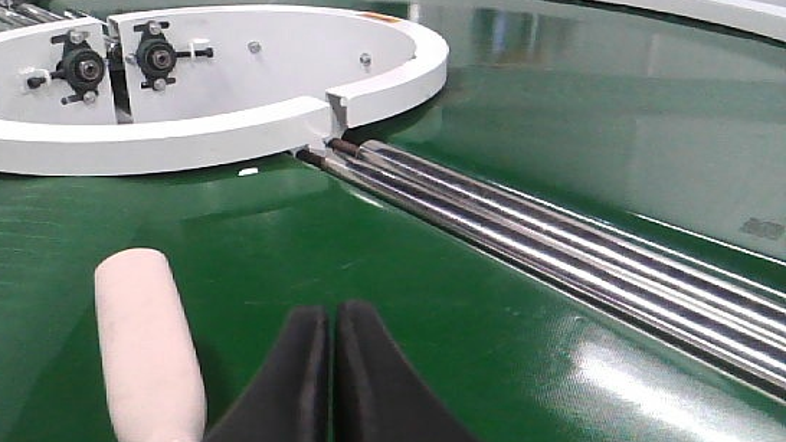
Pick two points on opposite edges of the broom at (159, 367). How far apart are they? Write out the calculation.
True size: about 3.9 cm
Endpoints: (104, 378), (198, 360)
Apparent size = sqrt((198 - 104)^2 + (378 - 360)^2) = 96 px
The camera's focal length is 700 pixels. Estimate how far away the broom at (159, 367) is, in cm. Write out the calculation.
Distance = focal length * true size / apparent size = 700 * 3.9 / 96 = 28.4 cm
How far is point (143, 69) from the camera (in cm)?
109.1
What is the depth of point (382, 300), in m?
0.433
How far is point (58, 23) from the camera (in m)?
1.018
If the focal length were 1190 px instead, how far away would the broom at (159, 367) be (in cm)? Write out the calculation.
Distance = focal length * true size / apparent size = 1190 * 3.9 / 96 = 48.3 cm
